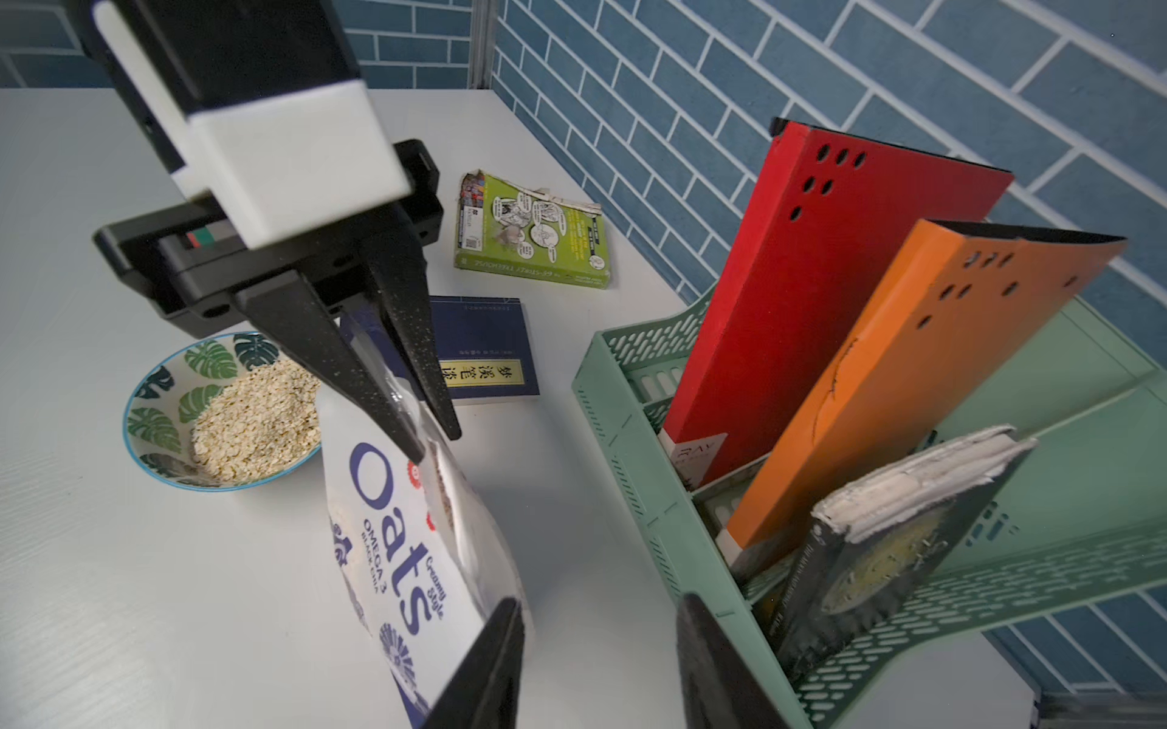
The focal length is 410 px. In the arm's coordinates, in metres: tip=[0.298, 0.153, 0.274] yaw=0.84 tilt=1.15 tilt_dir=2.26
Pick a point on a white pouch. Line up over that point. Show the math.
White pouch: pixel (391, 517)
Spot straight below the gripper: (471, 682)
Gap right in the picture ≈ -0.062 m
Gap up in the picture ≈ 0.049 m
Picture right, in the arm's axes = (cos(yaw), sin(yaw)) = (cos(0.84), sin(0.84)) = (0.667, 0.745)
Picture up, in the arm's axes = (-sin(yaw), cos(yaw)) = (-0.745, 0.667)
Move = gap right × picture right + gap up × picture up = -0.062 × (0.667, 0.745) + 0.049 × (-0.745, 0.667) = (-0.078, -0.014) m
Goal = tip + move = (0.298, 0.153) + (-0.078, -0.014) = (0.220, 0.139) m
Length of the move = √((-0.078)² + (-0.014)²) = 0.079 m
Lined up before the move (within 0.02 m)? 0.079 ≥ 0.02, so no
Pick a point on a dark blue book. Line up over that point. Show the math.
Dark blue book: pixel (492, 341)
Spot straight below the gripper: (471, 682)
Gap right in the picture ≈ -0.032 m, after correcting for the viewing angle (in raw pixels, the point is right of the landing spot)
Gap up in the picture ≈ 0.291 m
Picture right, in the arm's axes = (cos(yaw), sin(yaw)) = (cos(0.84), sin(0.84)) = (0.667, 0.745)
Picture up, in the arm's axes = (-sin(yaw), cos(yaw)) = (-0.745, 0.667)
Move = gap right × picture right + gap up × picture up = -0.032 × (0.667, 0.745) + 0.291 × (-0.745, 0.667) = (-0.238, 0.170) m
Goal = tip + move = (0.298, 0.153) + (-0.238, 0.170) = (0.060, 0.323) m
Length of the move = √((-0.238)² + 0.170²) = 0.292 m
Lined up before the move (within 0.02 m)? 0.292 ≥ 0.02, so no
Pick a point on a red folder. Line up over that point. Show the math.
Red folder: pixel (820, 265)
Spot straight below the gripper: (471, 682)
Gap right in the picture ≈ 0.164 m
Gap up in the picture ≈ 0.206 m
Picture right, in the arm's axes = (cos(yaw), sin(yaw)) = (cos(0.84), sin(0.84)) = (0.667, 0.745)
Picture up, in the arm's axes = (-sin(yaw), cos(yaw)) = (-0.745, 0.667)
Move = gap right × picture right + gap up × picture up = 0.164 × (0.667, 0.745) + 0.206 × (-0.745, 0.667) = (-0.044, 0.260) m
Goal = tip + move = (0.298, 0.153) + (-0.044, 0.260) = (0.254, 0.413) m
Length of the move = √((-0.044)² + 0.260²) = 0.264 m
Lined up before the move (within 0.02 m)? 0.264 ≥ 0.02, so no
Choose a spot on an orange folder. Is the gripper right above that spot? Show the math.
Orange folder: pixel (915, 378)
Spot straight below the gripper: (471, 682)
Gap right in the picture ≈ 0.208 m
Gap up in the picture ≈ 0.133 m
Picture right, in the arm's axes = (cos(yaw), sin(yaw)) = (cos(0.84), sin(0.84)) = (0.667, 0.745)
Picture up, in the arm's axes = (-sin(yaw), cos(yaw)) = (-0.745, 0.667)
Move = gap right × picture right + gap up × picture up = 0.208 × (0.667, 0.745) + 0.133 × (-0.745, 0.667) = (0.040, 0.244) m
Goal = tip + move = (0.298, 0.153) + (0.040, 0.244) = (0.338, 0.397) m
Length of the move = √(0.040² + 0.244²) = 0.247 m
Lined up (within 0.02 m)? 0.247 ≥ 0.02, so no
